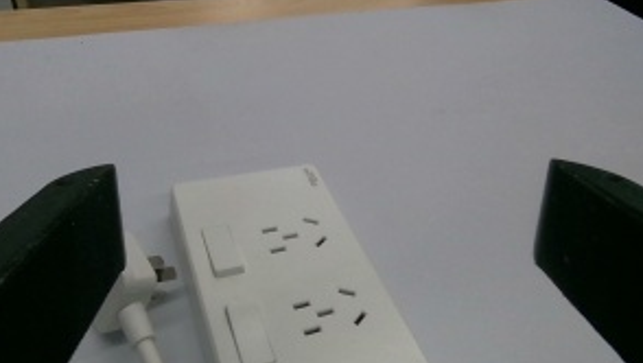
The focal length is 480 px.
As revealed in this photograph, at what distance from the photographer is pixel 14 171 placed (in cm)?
26.4

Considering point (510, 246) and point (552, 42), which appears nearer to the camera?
point (510, 246)

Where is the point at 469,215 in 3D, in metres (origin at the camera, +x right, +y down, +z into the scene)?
(0.094, 0.022, 0.317)

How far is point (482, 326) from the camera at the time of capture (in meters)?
0.259

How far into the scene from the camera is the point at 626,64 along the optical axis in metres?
0.534

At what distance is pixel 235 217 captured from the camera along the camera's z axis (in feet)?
0.794

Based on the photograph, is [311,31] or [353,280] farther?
[311,31]

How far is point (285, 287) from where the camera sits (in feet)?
0.721

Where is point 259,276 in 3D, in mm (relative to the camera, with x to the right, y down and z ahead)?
(-29, 44, 221)

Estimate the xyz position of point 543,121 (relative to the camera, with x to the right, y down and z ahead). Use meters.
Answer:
(0.187, -0.051, 0.416)

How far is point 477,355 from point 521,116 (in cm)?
23.8

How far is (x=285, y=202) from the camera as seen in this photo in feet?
0.845

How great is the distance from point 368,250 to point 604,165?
228mm

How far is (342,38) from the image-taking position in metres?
0.456

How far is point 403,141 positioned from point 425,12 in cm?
24.7

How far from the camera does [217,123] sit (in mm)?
331

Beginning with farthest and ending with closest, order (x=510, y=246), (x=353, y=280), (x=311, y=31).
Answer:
(x=311, y=31) > (x=510, y=246) > (x=353, y=280)

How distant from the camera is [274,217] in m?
0.248

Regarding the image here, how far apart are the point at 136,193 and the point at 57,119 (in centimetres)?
8.8

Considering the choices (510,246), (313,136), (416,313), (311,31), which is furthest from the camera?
(311,31)

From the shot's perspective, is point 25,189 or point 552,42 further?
point 552,42

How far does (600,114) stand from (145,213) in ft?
1.310
